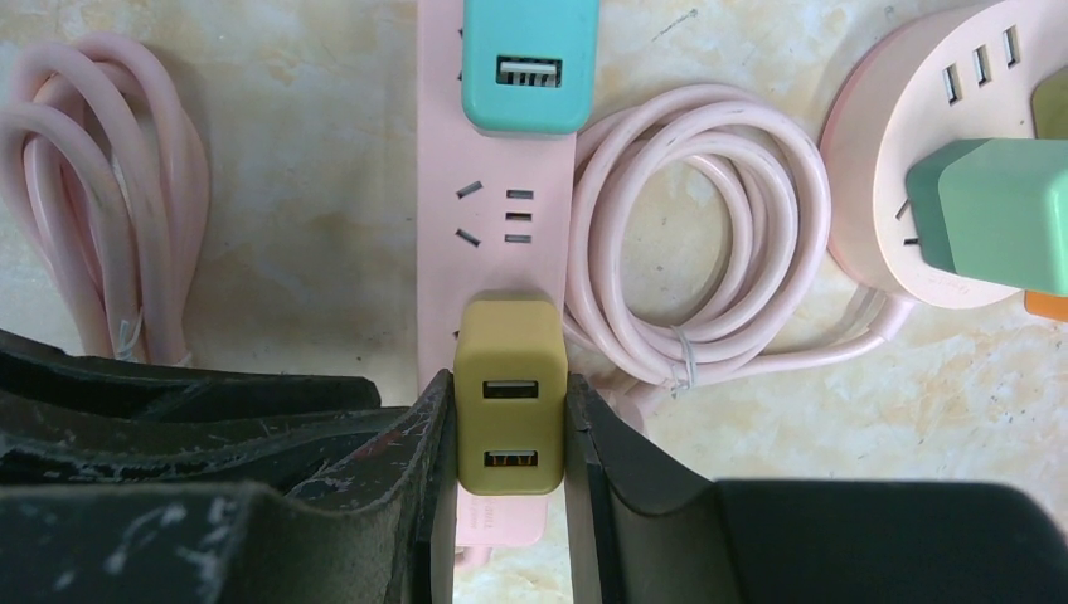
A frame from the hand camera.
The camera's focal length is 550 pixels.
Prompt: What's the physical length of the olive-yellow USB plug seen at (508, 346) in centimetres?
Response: About 4.7 centimetres

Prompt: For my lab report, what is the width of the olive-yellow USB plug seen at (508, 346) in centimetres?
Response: About 2.5 centimetres

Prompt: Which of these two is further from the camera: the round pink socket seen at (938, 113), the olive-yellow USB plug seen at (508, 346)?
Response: The round pink socket

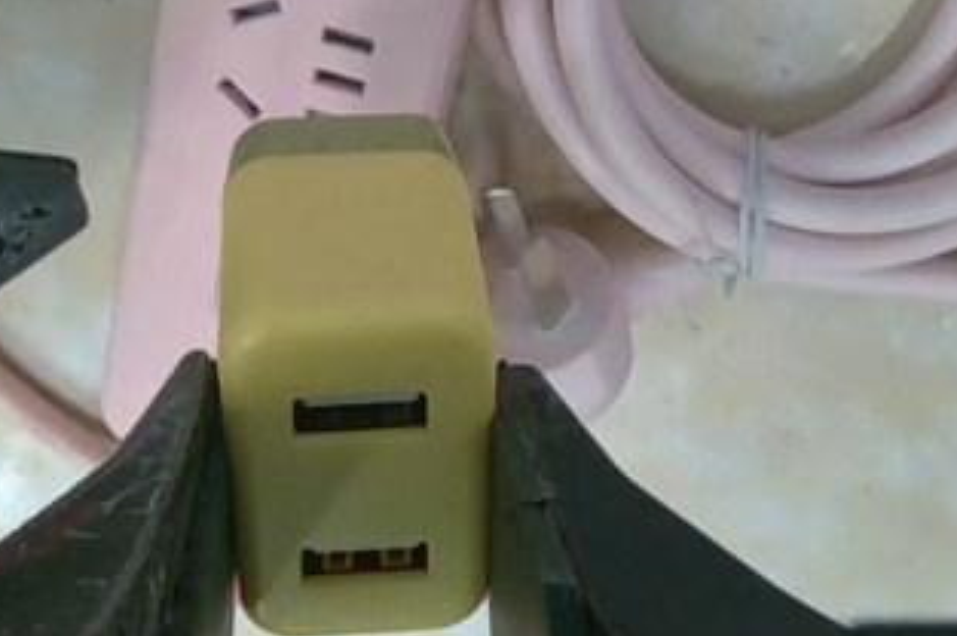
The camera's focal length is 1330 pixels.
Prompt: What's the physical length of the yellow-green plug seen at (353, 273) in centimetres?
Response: About 5.5 centimetres

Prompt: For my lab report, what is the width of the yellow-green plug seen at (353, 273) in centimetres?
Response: About 2.5 centimetres

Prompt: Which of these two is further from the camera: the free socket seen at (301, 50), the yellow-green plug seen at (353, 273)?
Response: The free socket

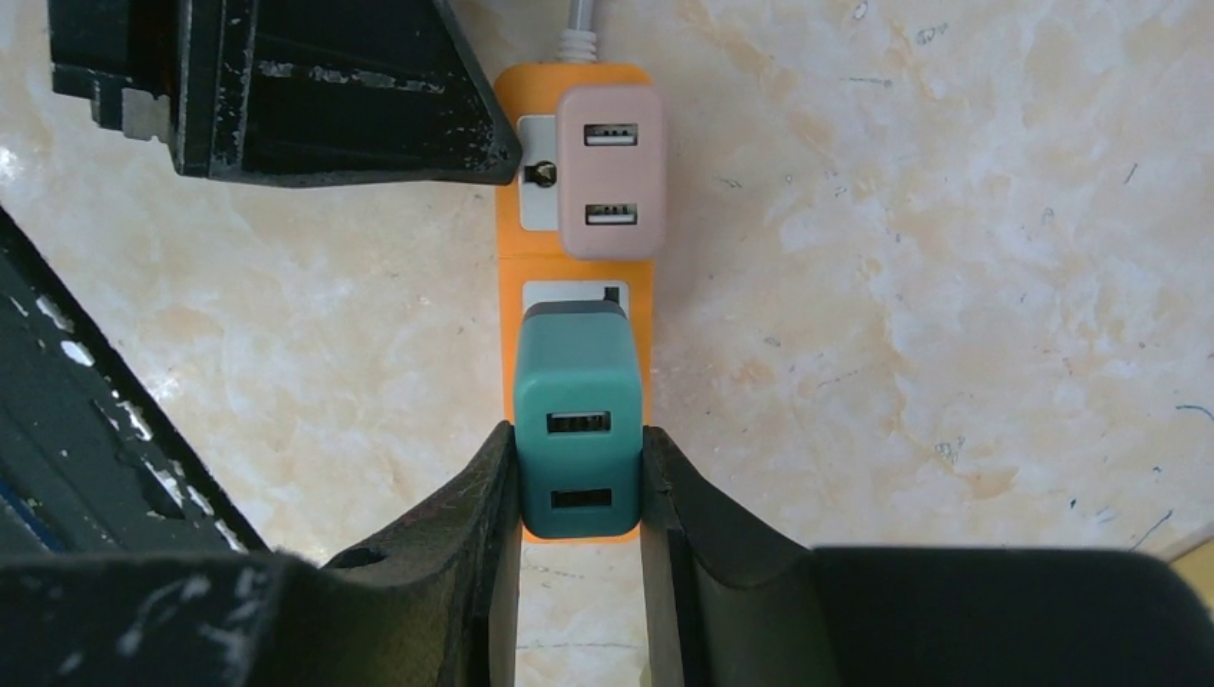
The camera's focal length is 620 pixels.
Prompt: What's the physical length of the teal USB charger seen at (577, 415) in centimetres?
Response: About 5.2 centimetres

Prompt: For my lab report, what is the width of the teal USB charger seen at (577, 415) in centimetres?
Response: About 2.4 centimetres

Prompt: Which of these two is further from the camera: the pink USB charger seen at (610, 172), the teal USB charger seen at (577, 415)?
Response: The pink USB charger

